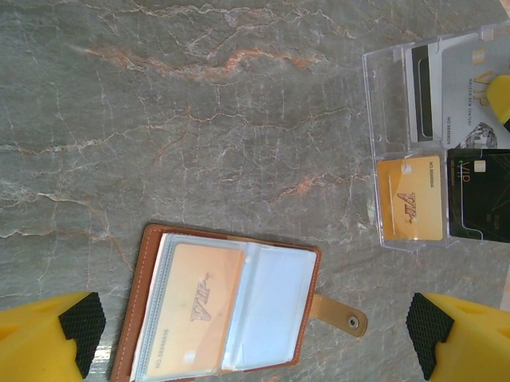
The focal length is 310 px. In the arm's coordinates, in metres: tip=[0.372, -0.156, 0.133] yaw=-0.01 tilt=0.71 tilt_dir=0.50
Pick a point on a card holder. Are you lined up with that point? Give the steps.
Card holder: at (145, 271)
Going straight down, the gripper lands at: (137, 230)
Gap right in the image: about 0.002 m
Gap up in the image: about -0.026 m
Image right, in the arm's axes = (cos(yaw), sin(yaw)) = (cos(-0.01), sin(-0.01)) = (1.000, -0.010)
Image up, in the arm's axes = (-sin(yaw), cos(yaw)) = (0.010, 1.000)
Move = gap right * image right + gap up * image up = 0.002 * (1.000, -0.010) + (-0.026) * (0.010, 1.000) = (0.002, -0.026) m
New position = tip + move = (0.372, -0.156) + (0.002, -0.026) = (0.374, -0.182) m
Length of the move = sqrt(0.002^2 + (-0.026)^2) = 0.026 m
Lined up (within 0.02 m)? 0.026 >= 0.02, so no
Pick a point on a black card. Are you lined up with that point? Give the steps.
Black card: at (478, 195)
Going straight down, the gripper lands at: (137, 230)
Gap right in the image: about 0.294 m
Gap up in the image: about 0.001 m
Image right, in the arm's axes = (cos(yaw), sin(yaw)) = (cos(-0.01), sin(-0.01)) = (1.000, -0.010)
Image up, in the arm's axes = (-sin(yaw), cos(yaw)) = (0.010, 1.000)
Move = gap right * image right + gap up * image up = 0.294 * (1.000, -0.010) + 0.001 * (0.010, 1.000) = (0.294, -0.002) m
New position = tip + move = (0.372, -0.156) + (0.294, -0.002) = (0.666, -0.158) m
Length of the move = sqrt(0.294^2 + (-0.002)^2) = 0.294 m
Lined up (within 0.02 m)? 0.294 >= 0.02, so no
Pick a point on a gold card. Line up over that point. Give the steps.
Gold card: at (408, 200)
Going straight down, the gripper lands at: (137, 230)
Gap right in the image: about 0.251 m
Gap up in the image: about -0.003 m
Image right, in the arm's axes = (cos(yaw), sin(yaw)) = (cos(-0.01), sin(-0.01)) = (1.000, -0.010)
Image up, in the arm's axes = (-sin(yaw), cos(yaw)) = (0.010, 1.000)
Move = gap right * image right + gap up * image up = 0.251 * (1.000, -0.010) + (-0.003) * (0.010, 1.000) = (0.251, -0.006) m
New position = tip + move = (0.372, -0.156) + (0.251, -0.006) = (0.623, -0.162) m
Length of the move = sqrt(0.251^2 + (-0.006)^2) = 0.251 m
Lined up before moving (within 0.02 m)? 0.251 >= 0.02, so no
